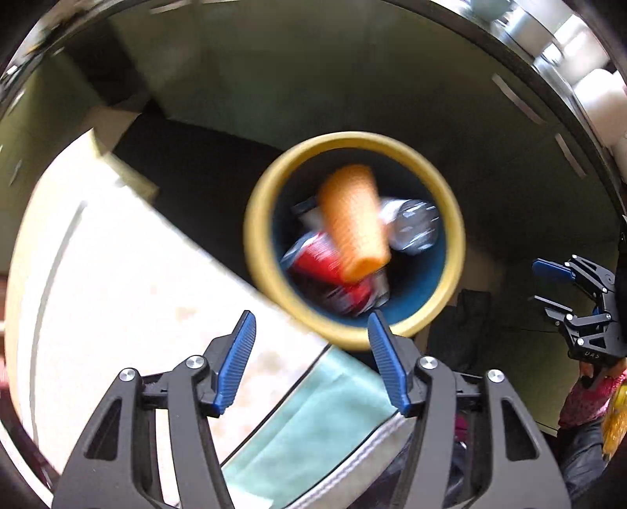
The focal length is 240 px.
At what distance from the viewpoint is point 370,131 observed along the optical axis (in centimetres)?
55.7

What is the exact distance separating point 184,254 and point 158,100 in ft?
3.04

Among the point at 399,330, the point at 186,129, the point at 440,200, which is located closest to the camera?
the point at 399,330

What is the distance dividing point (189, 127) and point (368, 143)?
36.83 inches

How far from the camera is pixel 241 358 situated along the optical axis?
0.09 m

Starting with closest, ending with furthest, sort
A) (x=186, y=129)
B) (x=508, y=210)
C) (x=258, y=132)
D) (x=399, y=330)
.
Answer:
(x=399, y=330)
(x=508, y=210)
(x=258, y=132)
(x=186, y=129)

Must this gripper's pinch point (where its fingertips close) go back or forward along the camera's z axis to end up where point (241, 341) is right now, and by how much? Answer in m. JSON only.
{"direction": "back", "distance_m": 0.033}

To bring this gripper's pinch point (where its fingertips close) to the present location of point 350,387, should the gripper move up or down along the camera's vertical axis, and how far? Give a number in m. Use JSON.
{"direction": "down", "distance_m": 0.086}

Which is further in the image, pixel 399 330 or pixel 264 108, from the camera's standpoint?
pixel 264 108

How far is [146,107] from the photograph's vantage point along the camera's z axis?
0.75 m

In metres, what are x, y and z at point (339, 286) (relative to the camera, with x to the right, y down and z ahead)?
(0.036, 0.038, 0.306)

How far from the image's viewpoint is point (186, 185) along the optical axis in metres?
0.92

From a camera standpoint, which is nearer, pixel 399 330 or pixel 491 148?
pixel 399 330

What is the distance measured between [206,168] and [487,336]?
4.884ft

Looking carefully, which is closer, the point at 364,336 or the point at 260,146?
the point at 364,336

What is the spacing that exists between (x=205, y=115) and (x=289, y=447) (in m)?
0.97

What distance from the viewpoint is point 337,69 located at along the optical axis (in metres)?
0.40

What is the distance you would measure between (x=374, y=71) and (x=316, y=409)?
564 millimetres

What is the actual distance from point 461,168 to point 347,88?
0.36 m

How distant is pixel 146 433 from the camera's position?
48mm

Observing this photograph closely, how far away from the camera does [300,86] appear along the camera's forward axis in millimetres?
487

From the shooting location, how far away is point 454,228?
0.827 ft

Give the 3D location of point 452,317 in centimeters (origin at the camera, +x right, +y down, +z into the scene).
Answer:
(62.3, 26.6, 91.4)

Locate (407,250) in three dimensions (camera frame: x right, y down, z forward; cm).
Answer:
(12.3, -0.9, 29.1)

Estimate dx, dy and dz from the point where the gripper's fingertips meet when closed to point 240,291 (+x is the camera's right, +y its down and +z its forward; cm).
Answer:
(-6.4, -0.4, 7.9)

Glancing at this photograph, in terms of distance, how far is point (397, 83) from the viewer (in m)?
0.38

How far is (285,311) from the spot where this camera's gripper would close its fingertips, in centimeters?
12.6
